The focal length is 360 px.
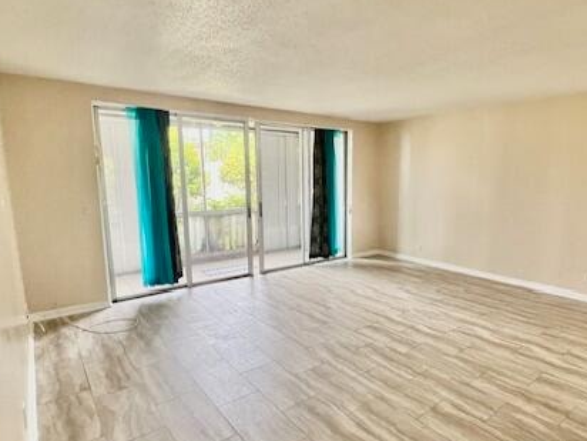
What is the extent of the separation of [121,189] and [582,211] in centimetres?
598

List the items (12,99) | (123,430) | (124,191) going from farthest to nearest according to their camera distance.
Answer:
(124,191) > (12,99) > (123,430)

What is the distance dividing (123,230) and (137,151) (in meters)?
1.70

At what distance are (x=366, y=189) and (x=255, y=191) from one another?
2.19 meters

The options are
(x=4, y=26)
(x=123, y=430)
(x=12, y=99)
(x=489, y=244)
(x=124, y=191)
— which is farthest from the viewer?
(x=124, y=191)

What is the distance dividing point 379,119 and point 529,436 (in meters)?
5.01

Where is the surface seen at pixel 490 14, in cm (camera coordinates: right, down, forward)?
(114, -117, 196)

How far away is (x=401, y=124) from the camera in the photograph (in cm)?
591

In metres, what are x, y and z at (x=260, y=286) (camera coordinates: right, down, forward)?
(-0.39, 0.87, 4.80)

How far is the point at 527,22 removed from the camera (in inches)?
79.5

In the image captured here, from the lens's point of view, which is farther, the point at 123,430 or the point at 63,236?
the point at 63,236

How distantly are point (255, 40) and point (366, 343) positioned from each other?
2465mm

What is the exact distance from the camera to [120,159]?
5.51 metres

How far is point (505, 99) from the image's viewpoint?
407cm

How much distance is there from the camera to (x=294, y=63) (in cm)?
300

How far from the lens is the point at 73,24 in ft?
8.09

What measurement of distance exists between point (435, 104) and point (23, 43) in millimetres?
4080

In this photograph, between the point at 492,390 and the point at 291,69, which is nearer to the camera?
the point at 492,390

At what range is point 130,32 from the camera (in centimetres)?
252

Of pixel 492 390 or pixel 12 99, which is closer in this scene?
pixel 492 390

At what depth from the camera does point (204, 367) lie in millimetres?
2764

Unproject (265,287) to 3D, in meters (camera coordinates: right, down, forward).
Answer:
(-0.31, 0.88, 4.72)

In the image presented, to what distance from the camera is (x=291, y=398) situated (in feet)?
7.49
